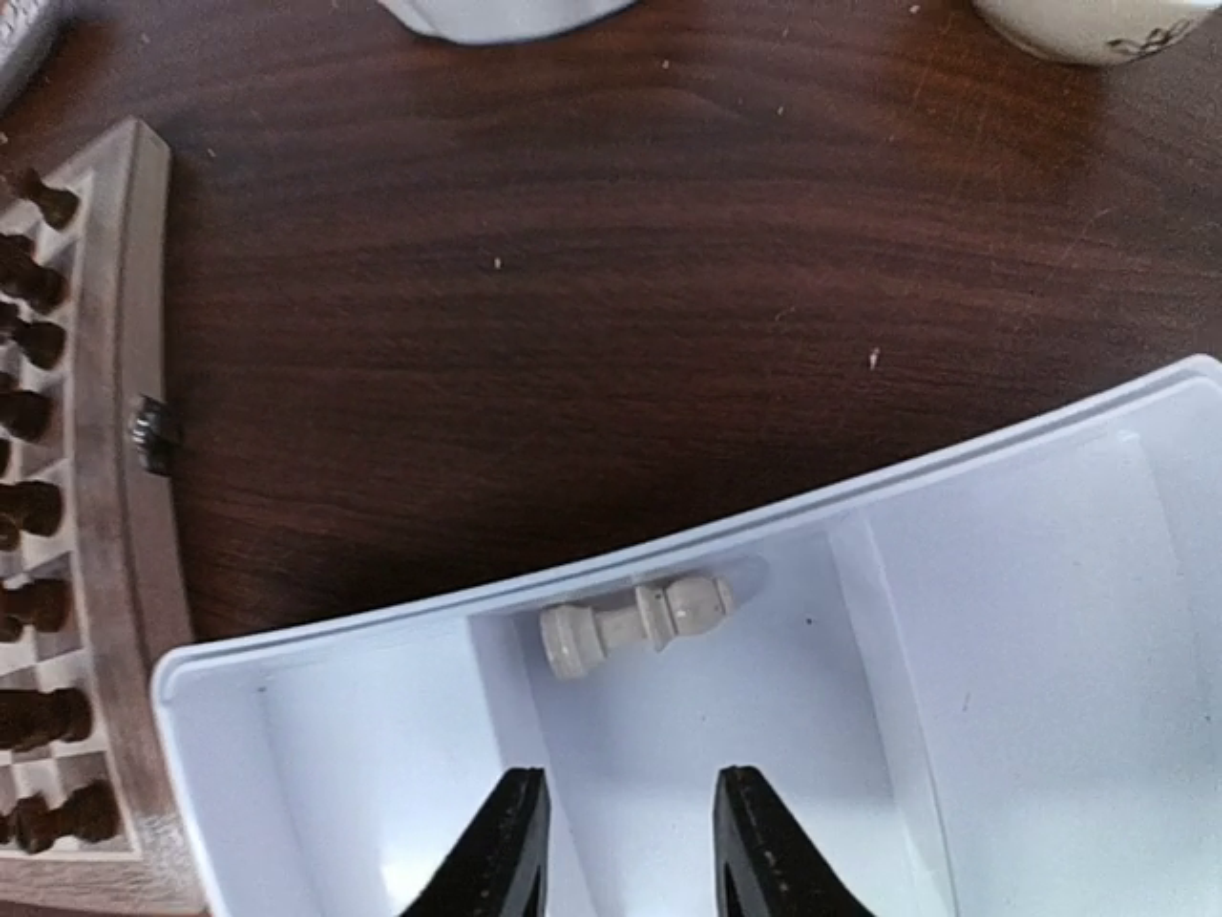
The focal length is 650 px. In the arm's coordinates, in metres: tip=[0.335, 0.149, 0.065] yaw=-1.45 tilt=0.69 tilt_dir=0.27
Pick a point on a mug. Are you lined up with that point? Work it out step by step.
Mug: pixel (1100, 33)
Where the gripper would land if lowered straight down: (656, 744)
Gap right in the image ≈ 0.157 m
Gap up in the image ≈ 0.195 m
Image right, in the arm's axes = (cos(yaw), sin(yaw)) = (cos(-1.45), sin(-1.45)) = (0.121, -0.993)
Image up, in the arm's axes = (-sin(yaw), cos(yaw)) = (0.993, 0.121)
Move = gap right * image right + gap up * image up = 0.157 * (0.121, -0.993) + 0.195 * (0.993, 0.121) = (0.213, -0.132) m
Goal = tip + move = (0.335, 0.149) + (0.213, -0.132) = (0.548, 0.017) m
Distance to move = sqrt(0.213^2 + (-0.132)^2) = 0.251 m
Lined up (within 0.02 m)? 0.251 >= 0.02, so no
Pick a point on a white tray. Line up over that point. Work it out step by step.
White tray: pixel (965, 663)
Where the gripper would land if lowered straight down: (656, 744)
Gap right in the image ≈ 0.076 m
Gap up in the image ≈ 0.014 m
Image right, in the arm's axes = (cos(yaw), sin(yaw)) = (cos(-1.45), sin(-1.45)) = (0.121, -0.993)
Image up, in the arm's axes = (-sin(yaw), cos(yaw)) = (0.993, 0.121)
Move = gap right * image right + gap up * image up = 0.076 * (0.121, -0.993) + 0.014 * (0.993, 0.121) = (0.023, -0.074) m
Goal = tip + move = (0.335, 0.149) + (0.023, -0.074) = (0.358, 0.075) m
Distance to move = sqrt(0.023^2 + (-0.074)^2) = 0.077 m
Lined up already (within 0.02 m)? 0.077 >= 0.02, so no
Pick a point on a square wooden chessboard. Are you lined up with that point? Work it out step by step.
Square wooden chessboard: pixel (111, 545)
Where the gripper would land if lowered straight down: (656, 744)
Gap right in the image ≈ -0.152 m
Gap up in the image ≈ 0.043 m
Image right, in the arm's axes = (cos(yaw), sin(yaw)) = (cos(-1.45), sin(-1.45)) = (0.121, -0.993)
Image up, in the arm's axes = (-sin(yaw), cos(yaw)) = (0.993, 0.121)
Move = gap right * image right + gap up * image up = -0.152 * (0.121, -0.993) + 0.043 * (0.993, 0.121) = (0.024, 0.156) m
Goal = tip + move = (0.335, 0.149) + (0.024, 0.156) = (0.359, 0.305) m
Distance to move = sqrt(0.024^2 + 0.156^2) = 0.158 m
Lined up (within 0.02 m)? 0.158 >= 0.02, so no
